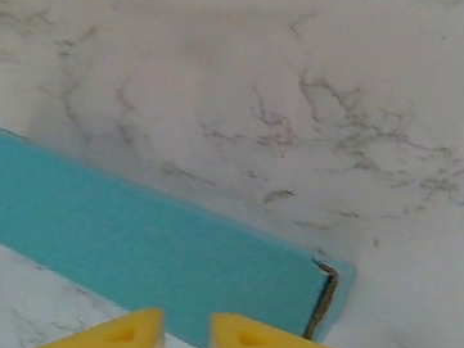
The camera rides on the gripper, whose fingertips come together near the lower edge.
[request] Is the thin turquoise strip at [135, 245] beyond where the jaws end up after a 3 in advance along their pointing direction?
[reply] No
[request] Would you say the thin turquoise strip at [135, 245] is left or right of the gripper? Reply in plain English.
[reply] With the gripper as reference, the thin turquoise strip at [135, 245] sits to the left.
